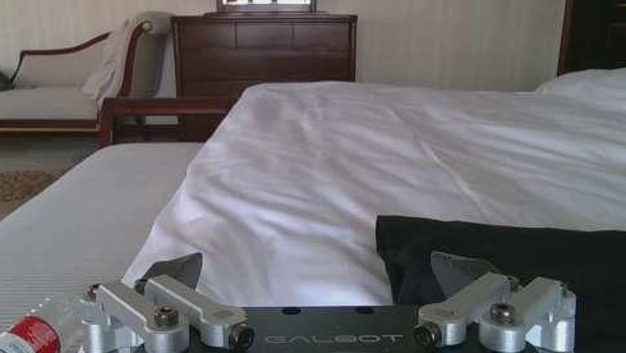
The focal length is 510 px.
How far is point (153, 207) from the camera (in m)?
1.116
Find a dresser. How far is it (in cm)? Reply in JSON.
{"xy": [228, 54], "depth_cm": 319.9}
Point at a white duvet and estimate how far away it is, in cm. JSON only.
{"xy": [279, 201], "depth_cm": 66.0}
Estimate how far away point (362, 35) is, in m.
3.636
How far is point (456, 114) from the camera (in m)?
1.178
